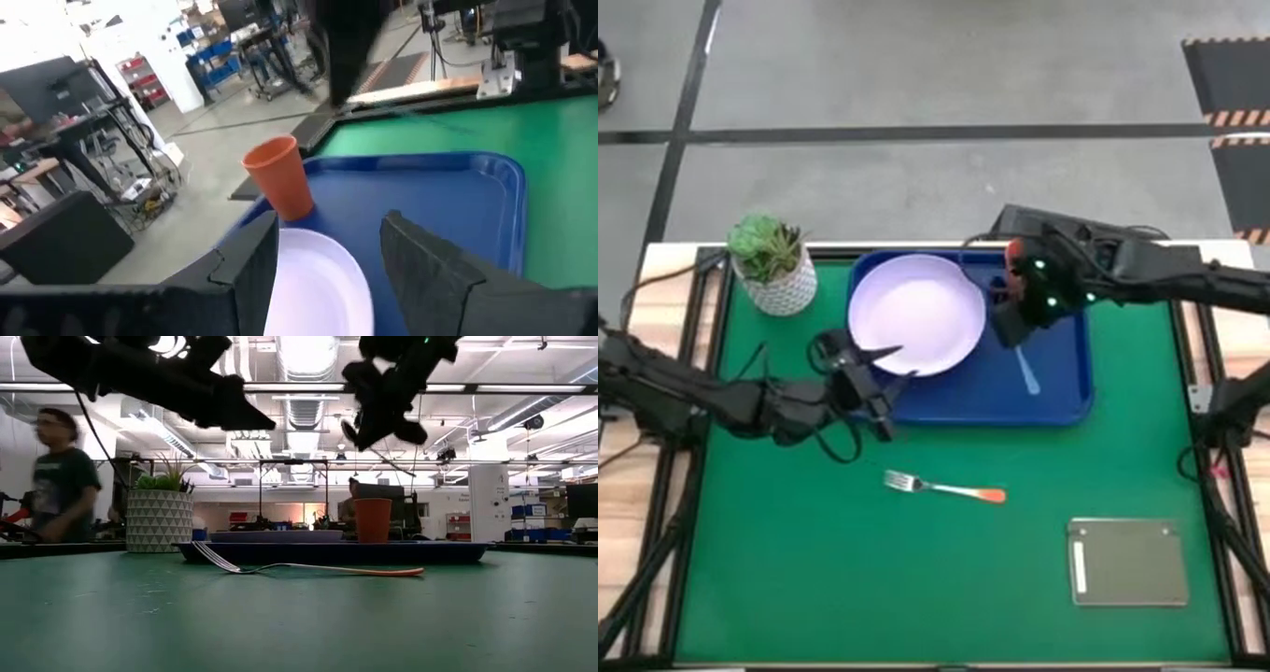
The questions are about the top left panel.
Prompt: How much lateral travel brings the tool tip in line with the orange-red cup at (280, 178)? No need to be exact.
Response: Left: 4 cm.

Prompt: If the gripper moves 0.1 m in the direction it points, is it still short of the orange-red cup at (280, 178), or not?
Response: Yes.

